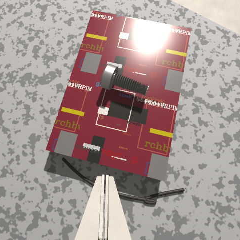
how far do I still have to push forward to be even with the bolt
Approximately 5.3 inches

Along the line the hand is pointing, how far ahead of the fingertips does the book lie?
Approximately 4.9 inches

